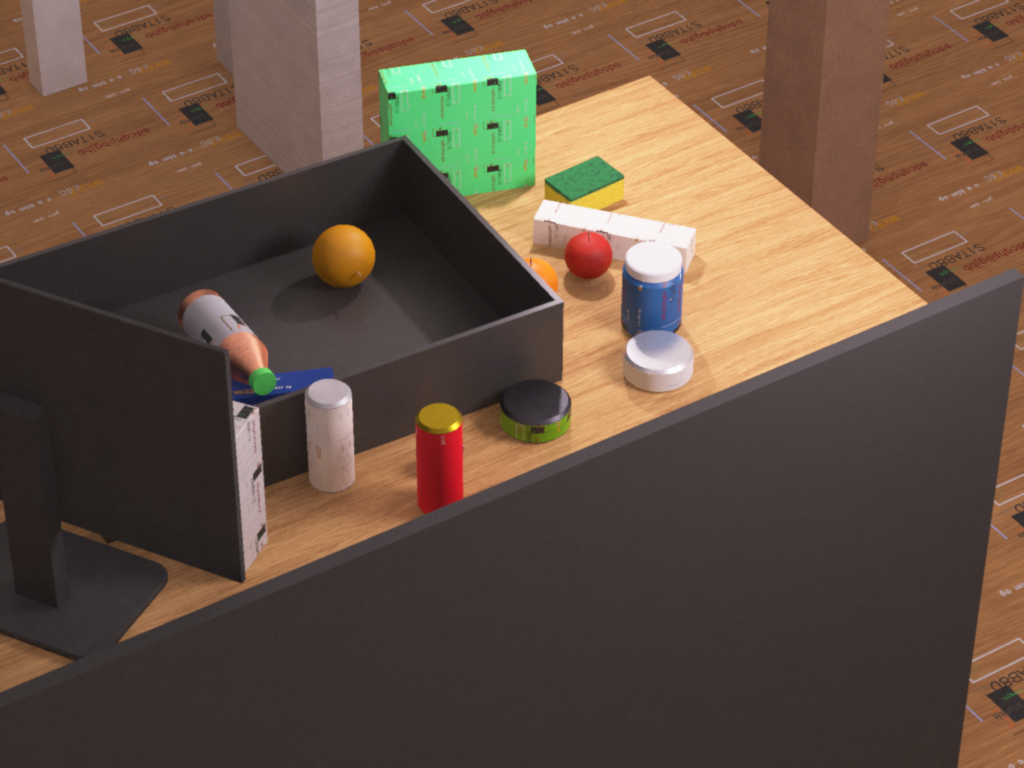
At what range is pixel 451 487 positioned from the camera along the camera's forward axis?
3.433 meters

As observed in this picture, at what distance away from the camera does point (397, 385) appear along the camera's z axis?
3.520 metres

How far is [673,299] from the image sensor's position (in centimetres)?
368.2

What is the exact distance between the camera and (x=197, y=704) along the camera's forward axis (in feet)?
10.500

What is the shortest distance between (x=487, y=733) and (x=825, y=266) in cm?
77.4

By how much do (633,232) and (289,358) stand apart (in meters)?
0.476

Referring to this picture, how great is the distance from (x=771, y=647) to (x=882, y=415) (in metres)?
0.341

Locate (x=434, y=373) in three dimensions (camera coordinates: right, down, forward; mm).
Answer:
(-91, -12, 3540)

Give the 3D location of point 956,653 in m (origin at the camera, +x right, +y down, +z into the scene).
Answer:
(0.585, 0.355, 3.972)

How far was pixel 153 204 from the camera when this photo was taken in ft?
17.712

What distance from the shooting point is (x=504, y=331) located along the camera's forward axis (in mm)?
3559

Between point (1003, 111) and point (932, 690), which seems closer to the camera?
point (932, 690)

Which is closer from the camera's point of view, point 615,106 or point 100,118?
point 615,106

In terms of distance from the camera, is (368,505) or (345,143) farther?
(345,143)

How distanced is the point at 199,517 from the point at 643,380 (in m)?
0.683

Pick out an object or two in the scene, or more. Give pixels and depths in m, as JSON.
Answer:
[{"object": "can", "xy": [658, 361], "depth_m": 3.630}]

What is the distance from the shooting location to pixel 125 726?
3.157 metres

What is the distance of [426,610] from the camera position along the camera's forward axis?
10.907 ft
